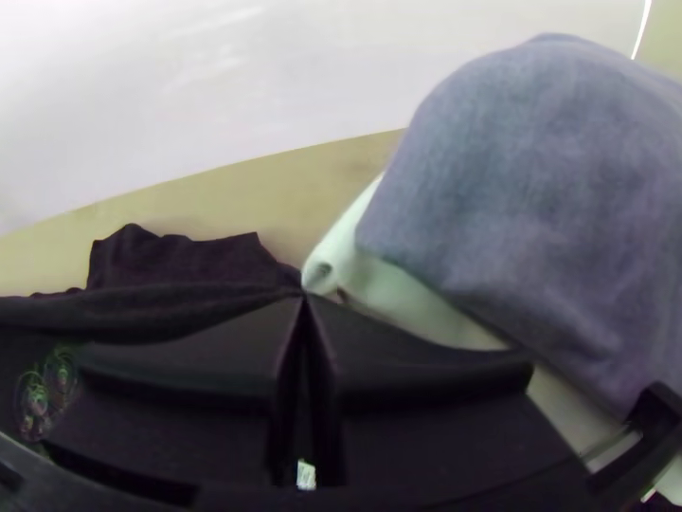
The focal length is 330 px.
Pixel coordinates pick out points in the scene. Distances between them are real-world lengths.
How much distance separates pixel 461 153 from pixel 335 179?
20.2 cm

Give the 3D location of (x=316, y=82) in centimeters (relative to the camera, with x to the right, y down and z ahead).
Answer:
(-2.6, -21.2, 35.8)

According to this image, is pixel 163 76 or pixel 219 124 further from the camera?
pixel 219 124

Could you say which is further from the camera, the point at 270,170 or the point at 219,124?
the point at 219,124

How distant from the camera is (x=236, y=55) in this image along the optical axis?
0.30 m

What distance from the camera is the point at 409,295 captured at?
9.5 cm

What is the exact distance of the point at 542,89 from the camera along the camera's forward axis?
0.268ft

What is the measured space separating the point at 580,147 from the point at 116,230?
34.5 centimetres

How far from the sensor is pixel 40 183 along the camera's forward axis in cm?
37.1

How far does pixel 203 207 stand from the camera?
0.28m

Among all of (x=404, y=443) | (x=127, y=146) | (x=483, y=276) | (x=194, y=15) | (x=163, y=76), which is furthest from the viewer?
(x=127, y=146)

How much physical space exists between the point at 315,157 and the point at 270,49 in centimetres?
15.2

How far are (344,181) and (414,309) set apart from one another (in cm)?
19.9

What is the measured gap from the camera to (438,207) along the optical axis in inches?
3.15

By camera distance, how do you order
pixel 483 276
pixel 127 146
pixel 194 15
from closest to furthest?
1. pixel 483 276
2. pixel 194 15
3. pixel 127 146

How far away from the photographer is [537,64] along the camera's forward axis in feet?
0.28

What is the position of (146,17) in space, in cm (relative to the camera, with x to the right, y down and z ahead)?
(-20.3, -25.0, 22.9)

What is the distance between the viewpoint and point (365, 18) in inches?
11.51

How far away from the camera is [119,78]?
28.1 centimetres

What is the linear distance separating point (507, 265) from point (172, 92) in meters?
0.40

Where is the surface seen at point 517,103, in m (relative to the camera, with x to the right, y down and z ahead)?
(0.056, -0.045, 0.082)
